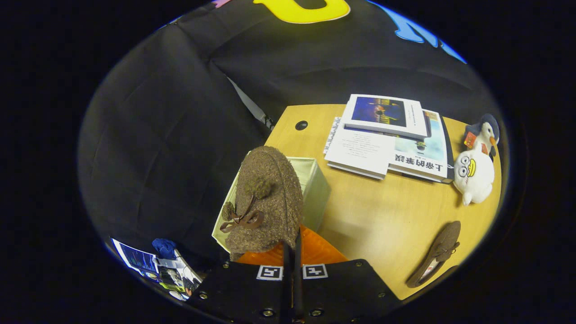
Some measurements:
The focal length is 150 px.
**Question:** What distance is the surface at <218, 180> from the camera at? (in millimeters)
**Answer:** 839 mm

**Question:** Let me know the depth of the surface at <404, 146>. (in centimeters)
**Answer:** 29.1 cm

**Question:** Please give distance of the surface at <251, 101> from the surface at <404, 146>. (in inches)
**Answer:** 37.9 in

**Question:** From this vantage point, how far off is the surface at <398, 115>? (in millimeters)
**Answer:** 304 mm

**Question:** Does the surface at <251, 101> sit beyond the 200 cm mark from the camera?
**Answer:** no

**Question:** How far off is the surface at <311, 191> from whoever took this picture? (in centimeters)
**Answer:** 27.4 cm

